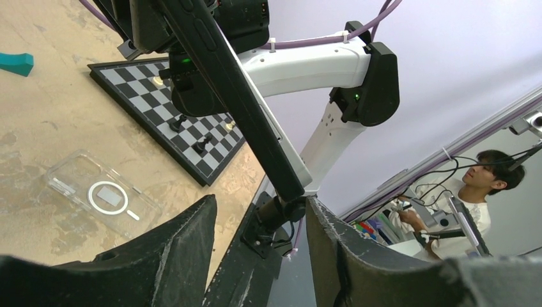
<question>Align with the case at x=87, y=181: left or right? Use a full sentence.</question>
<answer>In the photo, the case at x=87, y=181 is found to the left of the gripper.</answer>
<question>Give me the depth of the case at x=87, y=181. Answer in centimeters. Use a full sentence.</question>
<answer>The case at x=87, y=181 has a depth from the camera of 38.2 cm.</answer>
